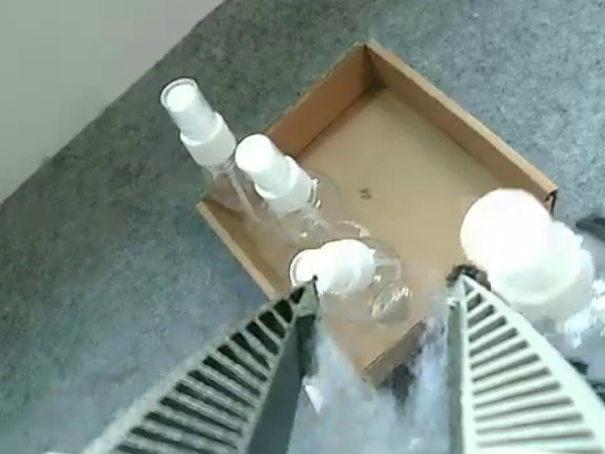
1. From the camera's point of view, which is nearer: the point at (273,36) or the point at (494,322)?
point at (494,322)
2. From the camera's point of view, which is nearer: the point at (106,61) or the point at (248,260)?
point at (248,260)
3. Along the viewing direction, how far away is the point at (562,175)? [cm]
34.2
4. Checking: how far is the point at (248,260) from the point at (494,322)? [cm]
25.1
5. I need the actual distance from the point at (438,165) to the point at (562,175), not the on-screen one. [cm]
7.2
